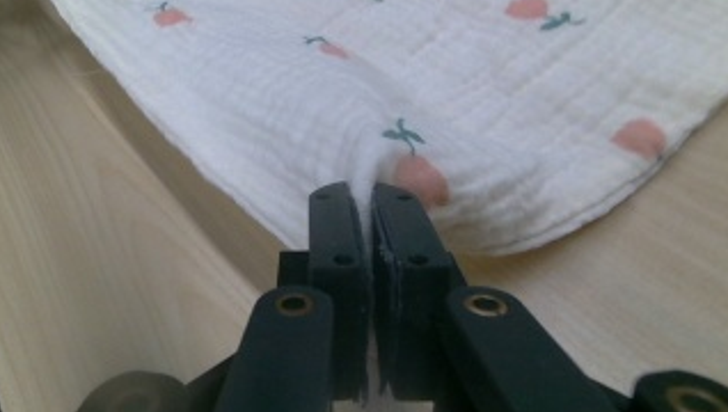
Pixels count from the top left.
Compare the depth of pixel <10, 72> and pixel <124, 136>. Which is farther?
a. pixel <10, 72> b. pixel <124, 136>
a
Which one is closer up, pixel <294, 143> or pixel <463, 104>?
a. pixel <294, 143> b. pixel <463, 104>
a
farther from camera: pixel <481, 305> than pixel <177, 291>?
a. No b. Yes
a
